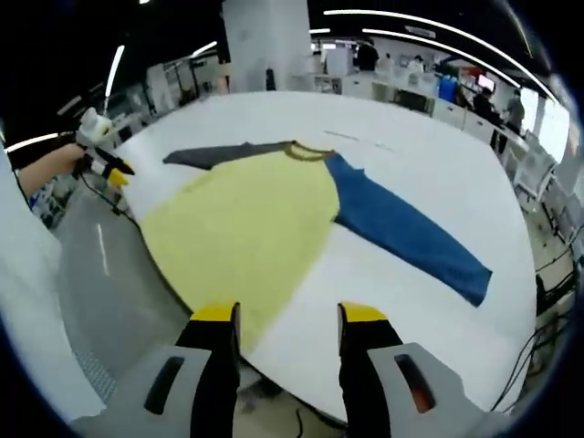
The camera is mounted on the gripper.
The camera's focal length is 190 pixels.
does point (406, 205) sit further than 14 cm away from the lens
Yes.
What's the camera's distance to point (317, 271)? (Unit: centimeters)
About 25.4 cm.
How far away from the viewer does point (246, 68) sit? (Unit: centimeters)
About 242.9 cm.
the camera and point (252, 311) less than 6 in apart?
No.
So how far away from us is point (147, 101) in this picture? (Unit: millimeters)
About 3678 mm.
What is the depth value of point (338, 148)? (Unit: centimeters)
About 48.4 cm.
